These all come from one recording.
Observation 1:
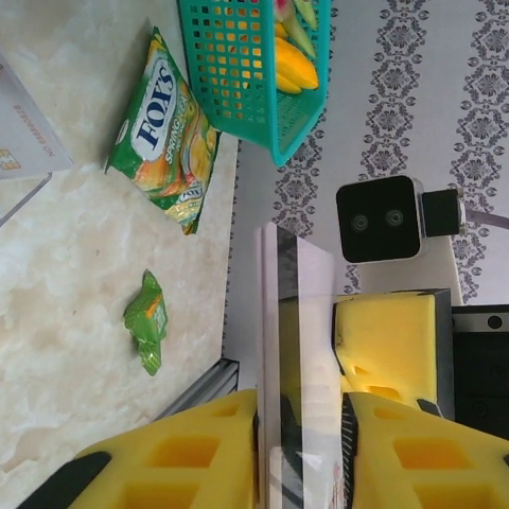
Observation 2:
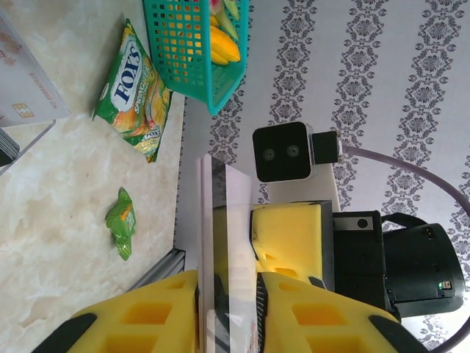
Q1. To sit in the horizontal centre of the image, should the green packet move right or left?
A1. right

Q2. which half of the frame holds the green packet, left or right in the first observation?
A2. left

